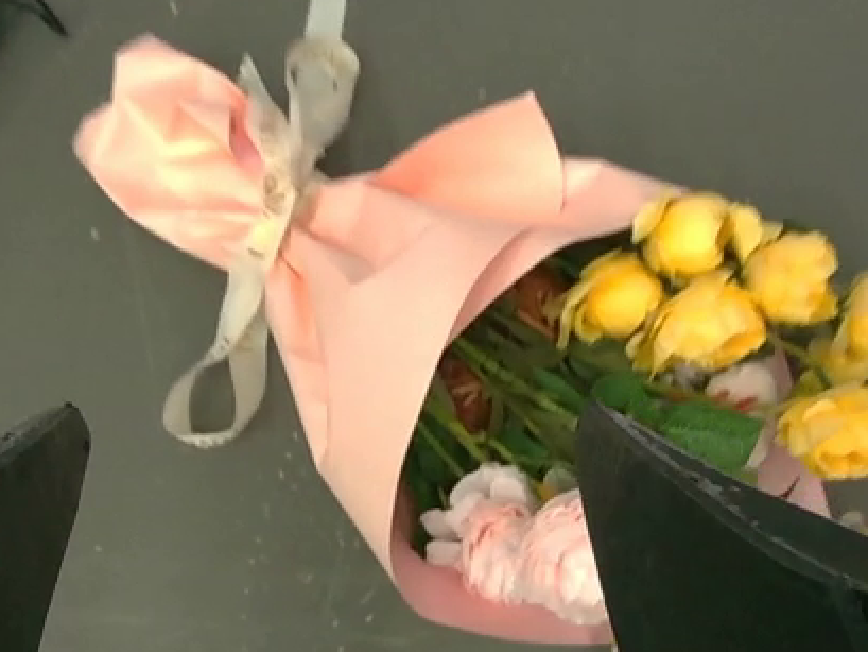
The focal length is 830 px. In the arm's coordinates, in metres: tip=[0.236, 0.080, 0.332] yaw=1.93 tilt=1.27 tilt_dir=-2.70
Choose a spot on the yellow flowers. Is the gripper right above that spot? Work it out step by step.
Yellow flowers: pixel (775, 315)
Spot straight below the gripper: (482, 559)
Error right in the image ≈ 0.137 m
Error up in the image ≈ 0.097 m
Image right, in the arm's axes = (cos(yaw), sin(yaw)) = (cos(1.93), sin(1.93)) = (-0.352, 0.936)
Image up, in the arm's axes = (-sin(yaw), cos(yaw)) = (-0.936, -0.352)
Move = error right · image right + error up · image up = 0.137 · (-0.352, 0.936) + 0.097 · (-0.936, -0.352) = (-0.139, 0.094) m
Goal = tip + move = (0.236, 0.080) + (-0.139, 0.094) = (0.097, 0.174) m
Length of the move = √((-0.139)² + 0.094²) = 0.168 m
Lined up (within 0.02 m)? 0.168 ≥ 0.02, so no
